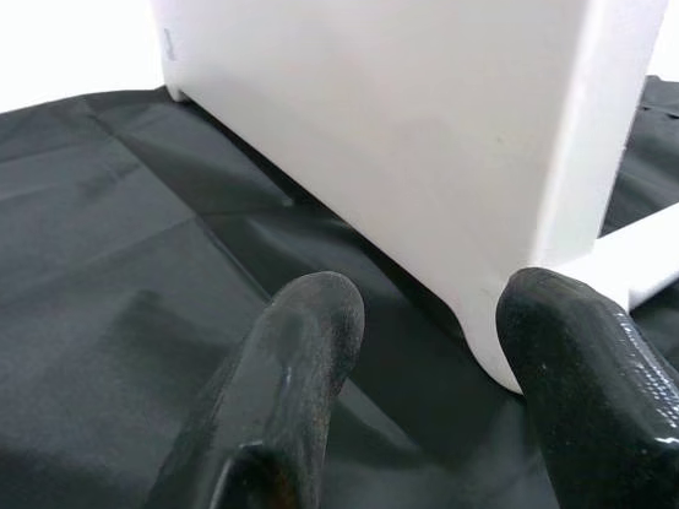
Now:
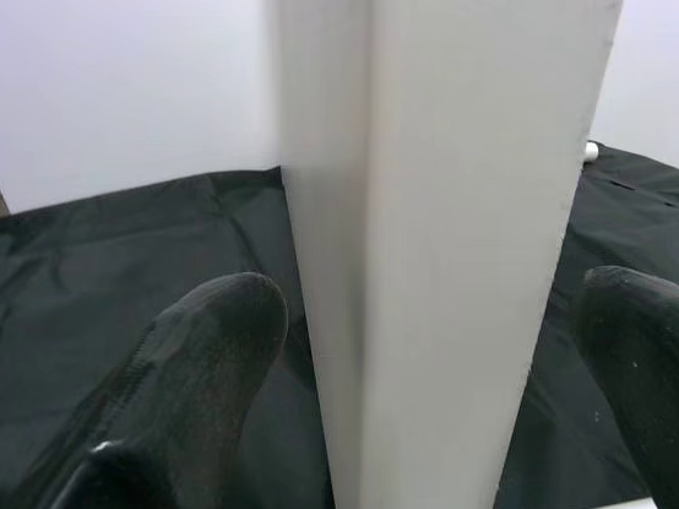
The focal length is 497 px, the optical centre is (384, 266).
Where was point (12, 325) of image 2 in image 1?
out of view
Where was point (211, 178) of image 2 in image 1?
[87, 99]
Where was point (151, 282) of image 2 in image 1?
[29, 202]
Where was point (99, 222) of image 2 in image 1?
out of view
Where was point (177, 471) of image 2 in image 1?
on the gripper
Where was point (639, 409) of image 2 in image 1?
on the gripper
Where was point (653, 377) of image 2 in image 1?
on the gripper
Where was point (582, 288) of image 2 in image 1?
on the gripper
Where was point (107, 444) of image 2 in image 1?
on the gripper
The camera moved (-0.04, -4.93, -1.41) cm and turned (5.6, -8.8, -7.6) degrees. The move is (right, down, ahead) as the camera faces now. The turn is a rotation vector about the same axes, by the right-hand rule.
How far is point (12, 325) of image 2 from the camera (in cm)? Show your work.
Same point in image 1: out of view, so can't triangulate
Depth by eye: about 33.4 cm
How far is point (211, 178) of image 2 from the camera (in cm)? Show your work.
Same point in image 1: (87, 99)
Lens distortion: small
With the camera's turn undone = (87, 99) rotated by (-5.6, 8.8, 7.6) degrees = (208, 132)
Shift in y = 132 - 178 = -46 px
Pixels from centre = 132 - 266 = -134 px
Depth = (focal length * move down - pixels from centre * move ahead) / shift = (497 * (-4.93) - (-134) * (-1.41)) / (-46) = (-2450.21 - 188.94) / (-46) = -2639.15 / (-46) = 57.4 cm
